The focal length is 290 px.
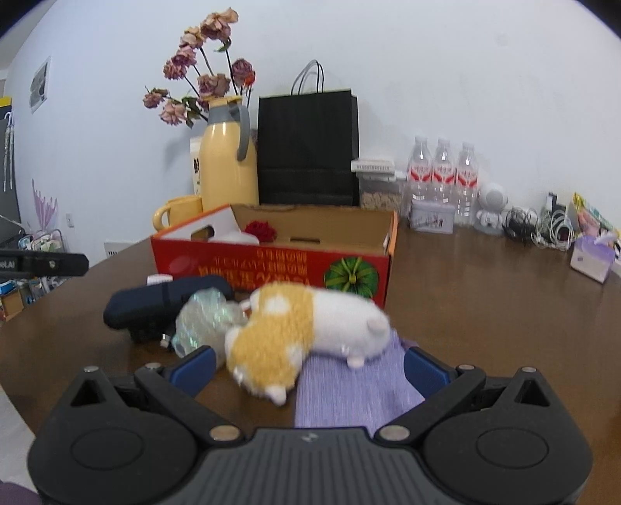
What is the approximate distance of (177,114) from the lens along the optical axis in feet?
1.96

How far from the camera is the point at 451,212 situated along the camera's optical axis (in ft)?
1.97

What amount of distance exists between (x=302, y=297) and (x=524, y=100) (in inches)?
32.36

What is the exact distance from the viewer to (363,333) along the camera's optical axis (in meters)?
0.21

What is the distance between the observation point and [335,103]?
586mm

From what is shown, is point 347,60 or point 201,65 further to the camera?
point 201,65

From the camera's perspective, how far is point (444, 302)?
33.6 cm

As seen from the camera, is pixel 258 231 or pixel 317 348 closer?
pixel 317 348

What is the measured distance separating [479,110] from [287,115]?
0.51m

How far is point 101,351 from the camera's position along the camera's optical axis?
9.77 inches

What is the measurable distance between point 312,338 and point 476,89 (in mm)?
776

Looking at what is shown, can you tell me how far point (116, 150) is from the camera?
95.3cm

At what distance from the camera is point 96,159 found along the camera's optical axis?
1.00 meters

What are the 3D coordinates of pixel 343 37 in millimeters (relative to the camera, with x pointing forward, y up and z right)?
(586, 672, 91)

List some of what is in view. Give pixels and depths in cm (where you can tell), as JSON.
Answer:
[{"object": "orange-and-white plush toy", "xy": [306, 330], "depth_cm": 21.5}, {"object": "lilac ribbed cloth", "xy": [349, 392], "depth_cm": 20.7}, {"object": "crinkled clear plastic bag", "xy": [205, 322]}]

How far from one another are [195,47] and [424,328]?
2.644 feet

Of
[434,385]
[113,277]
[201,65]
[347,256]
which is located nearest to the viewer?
[434,385]

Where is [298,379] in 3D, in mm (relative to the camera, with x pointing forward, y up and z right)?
(222, -80, -10)
